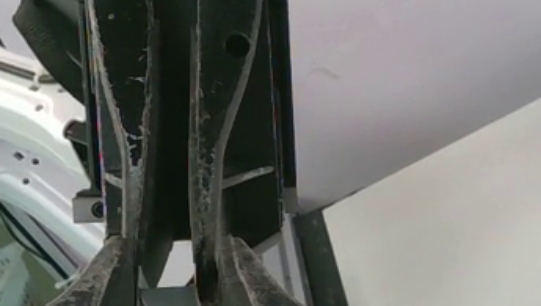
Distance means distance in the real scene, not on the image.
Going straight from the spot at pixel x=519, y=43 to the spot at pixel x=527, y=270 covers 31.1 cm.
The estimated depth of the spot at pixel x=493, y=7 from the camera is 76.6 cm.
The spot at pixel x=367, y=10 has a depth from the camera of 75.9 cm.
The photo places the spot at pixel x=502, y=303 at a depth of 55.8 cm.
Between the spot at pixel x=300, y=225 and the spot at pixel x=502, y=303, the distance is 27.9 cm.
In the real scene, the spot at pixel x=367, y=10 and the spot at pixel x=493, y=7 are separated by 13.4 cm, point to point.
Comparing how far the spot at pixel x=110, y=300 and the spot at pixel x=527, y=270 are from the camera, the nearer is the spot at pixel x=110, y=300.
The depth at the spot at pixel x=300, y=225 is 79.1 cm.
